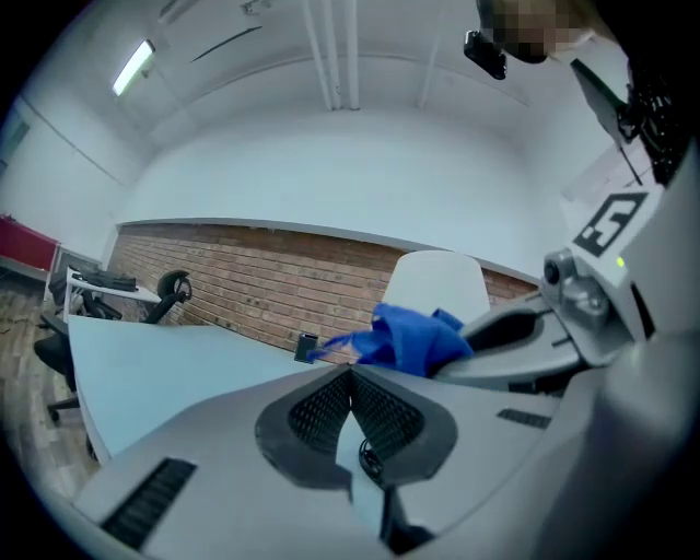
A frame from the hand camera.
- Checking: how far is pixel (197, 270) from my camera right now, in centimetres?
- The camera is 98 centimetres from pixel (197, 270).
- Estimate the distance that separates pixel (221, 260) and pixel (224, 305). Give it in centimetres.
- Looks like 32 centimetres.
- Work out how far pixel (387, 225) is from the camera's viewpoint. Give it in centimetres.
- It's about 82 centimetres away.
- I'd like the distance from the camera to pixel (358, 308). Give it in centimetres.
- The depth is 87 centimetres.
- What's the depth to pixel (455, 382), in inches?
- 4 inches, roughly.
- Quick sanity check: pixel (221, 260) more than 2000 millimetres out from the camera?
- Nope.
